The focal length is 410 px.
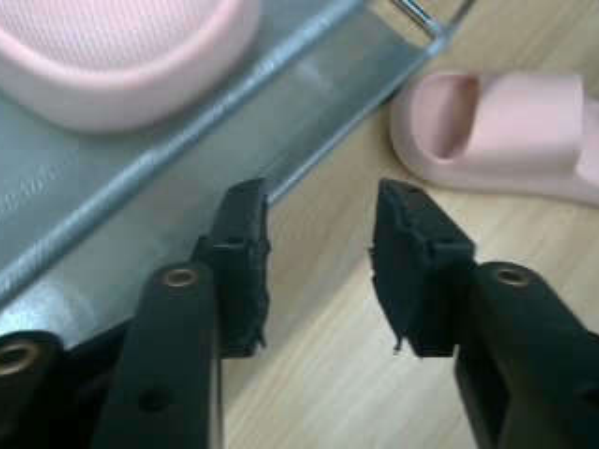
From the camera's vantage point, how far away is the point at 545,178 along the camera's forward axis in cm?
33.5

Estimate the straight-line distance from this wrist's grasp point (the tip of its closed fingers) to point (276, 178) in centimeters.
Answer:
23.3

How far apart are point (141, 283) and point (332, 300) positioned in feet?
0.48

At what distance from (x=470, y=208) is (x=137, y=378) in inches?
13.65

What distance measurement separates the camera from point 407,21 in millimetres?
391

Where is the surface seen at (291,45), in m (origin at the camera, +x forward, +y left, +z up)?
(0.147, 0.003, 0.065)

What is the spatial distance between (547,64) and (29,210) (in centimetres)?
45.6

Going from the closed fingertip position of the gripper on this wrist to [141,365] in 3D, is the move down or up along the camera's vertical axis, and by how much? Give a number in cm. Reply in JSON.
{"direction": "down", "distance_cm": 2.4}

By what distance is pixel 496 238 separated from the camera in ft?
1.15

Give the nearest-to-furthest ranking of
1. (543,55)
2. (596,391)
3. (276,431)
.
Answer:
(596,391), (276,431), (543,55)

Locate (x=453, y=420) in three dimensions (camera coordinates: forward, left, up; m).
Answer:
(0.312, -0.119, -0.151)

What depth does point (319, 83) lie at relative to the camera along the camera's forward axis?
364 millimetres

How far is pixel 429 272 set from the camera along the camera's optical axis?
0.08m

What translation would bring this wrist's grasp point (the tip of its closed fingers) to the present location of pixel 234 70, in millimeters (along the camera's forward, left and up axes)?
(36, 27, 50)

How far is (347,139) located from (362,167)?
0.03 m

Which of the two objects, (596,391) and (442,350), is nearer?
(596,391)

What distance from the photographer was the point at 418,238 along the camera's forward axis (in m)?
0.09

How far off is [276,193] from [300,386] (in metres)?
0.15

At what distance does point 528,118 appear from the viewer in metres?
0.30

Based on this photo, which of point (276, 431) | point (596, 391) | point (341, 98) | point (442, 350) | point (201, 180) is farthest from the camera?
point (341, 98)

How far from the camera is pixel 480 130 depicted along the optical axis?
0.31 m

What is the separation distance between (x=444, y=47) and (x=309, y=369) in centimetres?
32.0

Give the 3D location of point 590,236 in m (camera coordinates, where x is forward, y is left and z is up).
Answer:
(0.361, -0.259, -0.011)

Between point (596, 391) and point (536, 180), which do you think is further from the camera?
point (536, 180)

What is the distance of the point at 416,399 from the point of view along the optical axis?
1.024 feet

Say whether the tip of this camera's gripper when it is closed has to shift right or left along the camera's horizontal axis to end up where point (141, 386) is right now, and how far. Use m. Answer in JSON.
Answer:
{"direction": "left", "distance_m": 0.025}

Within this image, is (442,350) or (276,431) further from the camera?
(276,431)
